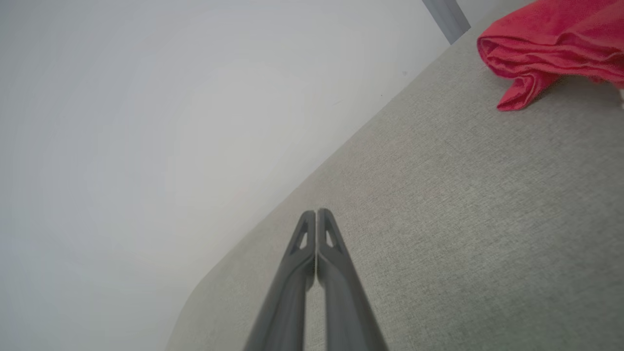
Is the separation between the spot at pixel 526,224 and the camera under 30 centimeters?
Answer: Yes
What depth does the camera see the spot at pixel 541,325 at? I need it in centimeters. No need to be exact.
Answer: Roughly 12 centimeters
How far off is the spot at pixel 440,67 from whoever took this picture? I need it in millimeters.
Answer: Roughly 330 millimeters
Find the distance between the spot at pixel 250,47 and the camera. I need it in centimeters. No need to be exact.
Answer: Roughly 49 centimeters
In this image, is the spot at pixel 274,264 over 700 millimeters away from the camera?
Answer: No
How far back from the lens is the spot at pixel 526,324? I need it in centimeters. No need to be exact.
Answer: Roughly 12 centimeters
